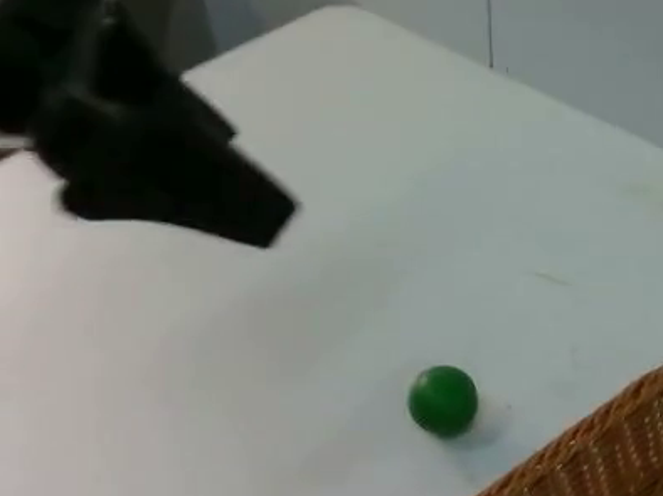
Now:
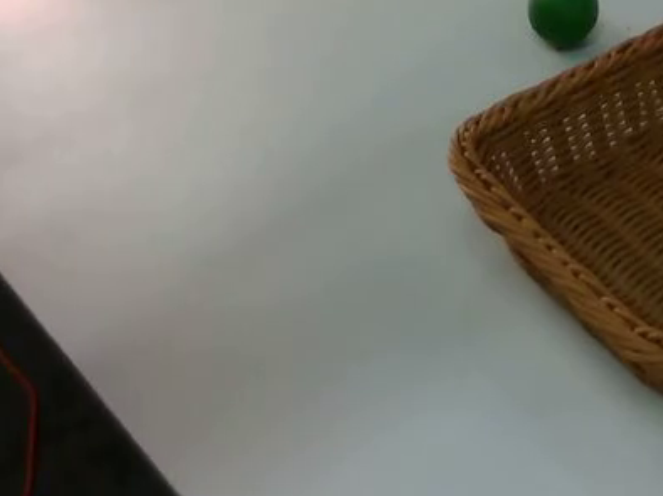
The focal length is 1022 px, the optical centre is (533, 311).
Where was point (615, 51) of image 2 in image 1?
[494, 489]
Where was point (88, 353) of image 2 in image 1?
out of view
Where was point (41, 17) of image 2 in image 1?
out of view
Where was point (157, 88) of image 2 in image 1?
out of view
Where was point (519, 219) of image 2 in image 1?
out of view
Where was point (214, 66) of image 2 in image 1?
[84, 475]
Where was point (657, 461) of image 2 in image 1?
out of view
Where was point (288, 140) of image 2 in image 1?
out of view
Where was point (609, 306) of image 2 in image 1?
out of view
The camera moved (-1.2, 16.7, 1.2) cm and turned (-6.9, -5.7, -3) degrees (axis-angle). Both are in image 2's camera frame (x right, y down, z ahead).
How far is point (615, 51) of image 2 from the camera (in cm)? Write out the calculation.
Match in image 1: (494, 489)
Lens distortion: small
Without the rotation = (494, 489) rotated by (6.9, 5.7, 3) degrees = (590, 365)
Parallax in y = 365 - 51 = 314 px
Pixels from centre = 365 - 311 = 54 px
Depth = (focal length * move down - pixels from centre * move ahead) / parallax = (1022 * 16.7 - 54 * 1.2) / 314 = (17067.4 - 64.8) / 314 = 17002.6 / 314 = 54.1 cm
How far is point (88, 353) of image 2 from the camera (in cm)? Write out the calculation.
Match in image 1: out of view, so can't triangulate
Depth by eye ≈ 51.0 cm
